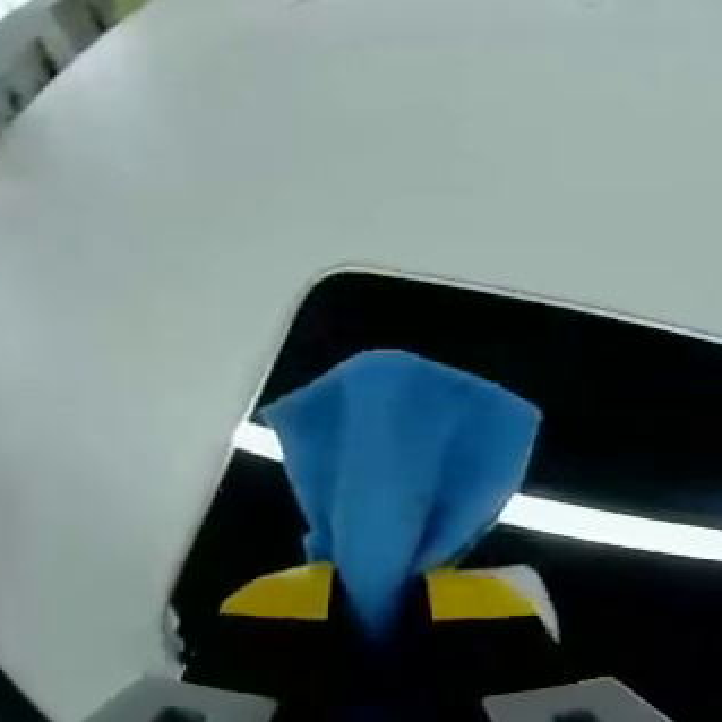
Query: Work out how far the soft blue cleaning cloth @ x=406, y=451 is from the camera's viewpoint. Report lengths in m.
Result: The depth is 0.108m.
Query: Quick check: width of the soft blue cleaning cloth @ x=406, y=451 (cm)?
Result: 5.7cm or so.
